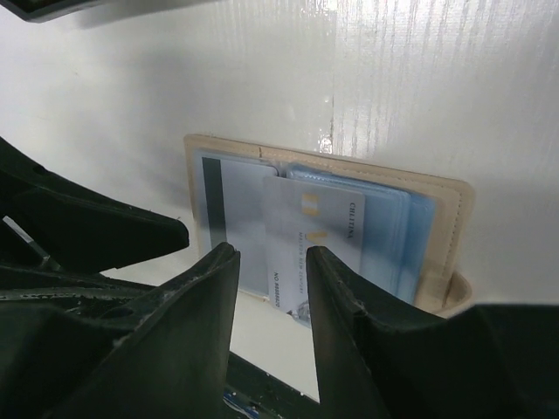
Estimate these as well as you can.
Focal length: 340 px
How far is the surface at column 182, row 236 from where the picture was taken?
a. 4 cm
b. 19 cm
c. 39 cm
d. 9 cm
b
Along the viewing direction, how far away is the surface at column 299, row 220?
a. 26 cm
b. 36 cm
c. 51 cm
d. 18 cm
d
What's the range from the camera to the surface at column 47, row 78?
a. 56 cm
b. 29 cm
b
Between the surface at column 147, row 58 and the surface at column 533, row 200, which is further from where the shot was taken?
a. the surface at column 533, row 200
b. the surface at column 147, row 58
b
